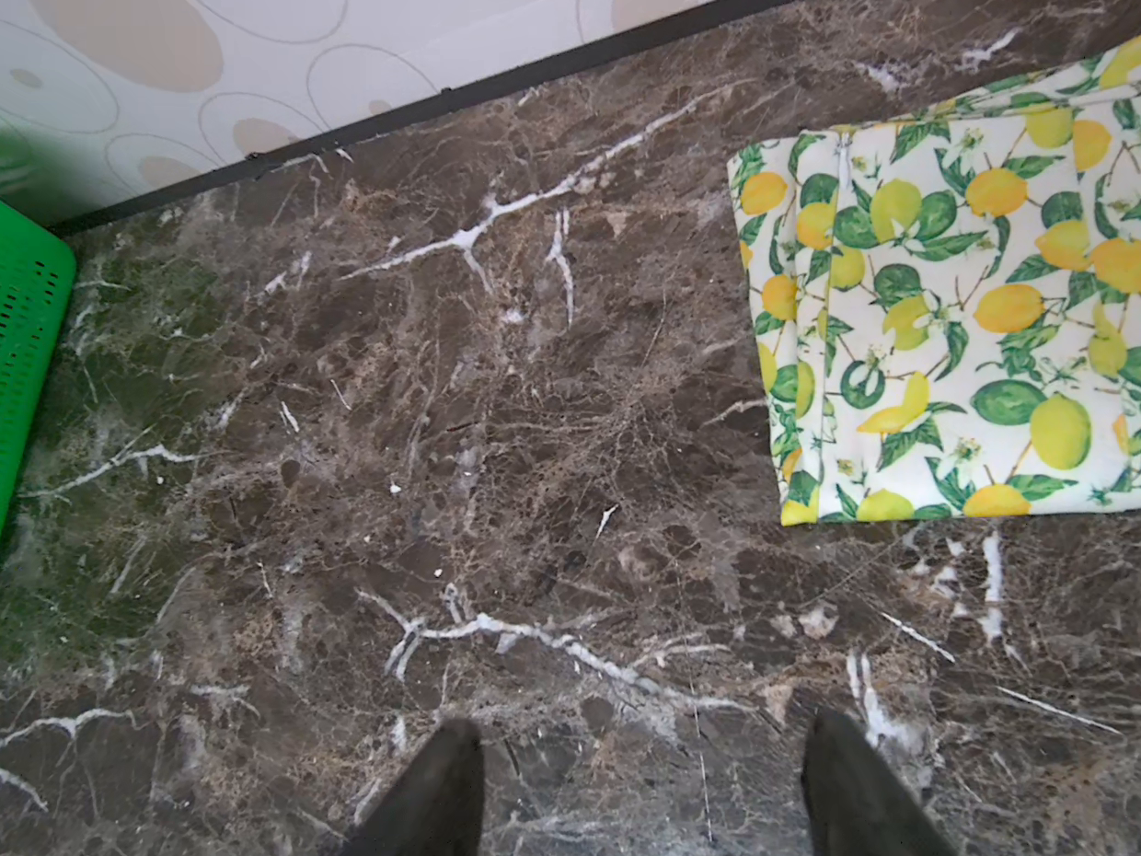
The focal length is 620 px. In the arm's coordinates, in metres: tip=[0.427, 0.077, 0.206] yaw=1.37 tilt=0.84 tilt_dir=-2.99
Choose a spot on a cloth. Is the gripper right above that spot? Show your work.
Cloth: at (1102, 288)
Where the gripper would land: (799, 657)
Offset right in the image ~ 0.129 m
Offset up in the image ~ 0.130 m
Image right, in the arm's axes = (cos(yaw), sin(yaw)) = (cos(1.37), sin(1.37)) = (0.199, 0.980)
Image up, in the arm's axes = (-sin(yaw), cos(yaw)) = (-0.980, 0.199)
Move = offset right * image right + offset up * image up = 0.129 * (0.199, 0.980) + 0.130 * (-0.980, 0.199) = (-0.102, 0.152) m
Goal = tip + move = (0.427, 0.077) + (-0.102, 0.152) = (0.325, 0.229) m
Distance to move = sqrt((-0.102)**2 + 0.152**2) = 0.183 m
Lined up (within 0.02 m)? 0.183 >= 0.02, so no
